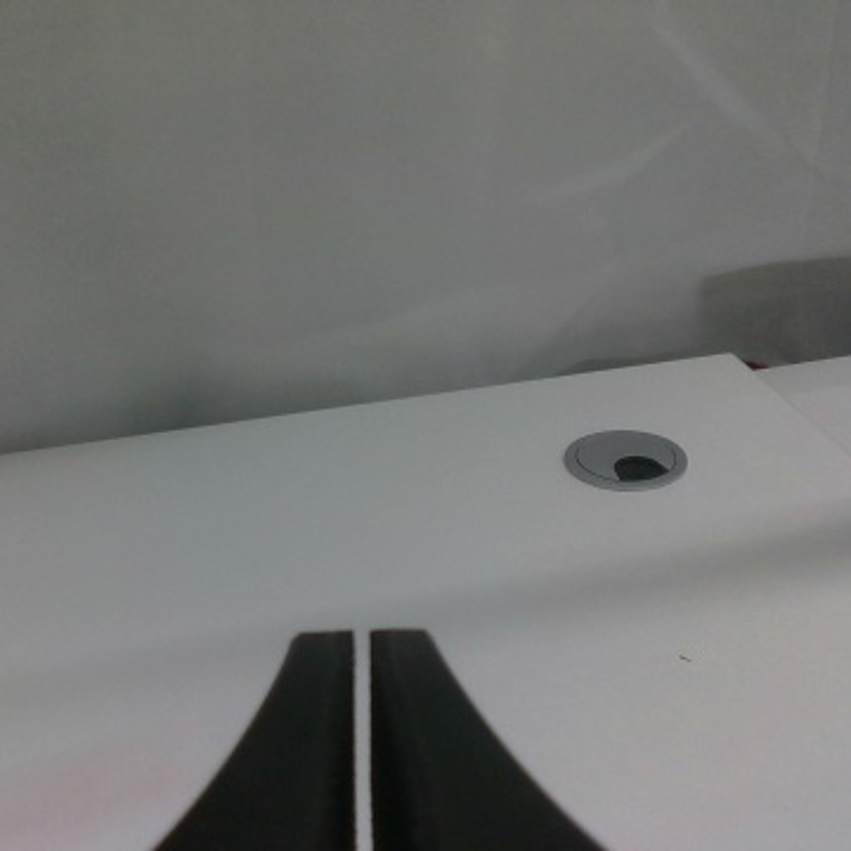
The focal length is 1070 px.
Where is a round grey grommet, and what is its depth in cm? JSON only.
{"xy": [618, 459], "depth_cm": 52.4}
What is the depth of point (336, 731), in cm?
9.2
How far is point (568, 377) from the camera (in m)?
0.62
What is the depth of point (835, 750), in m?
0.35
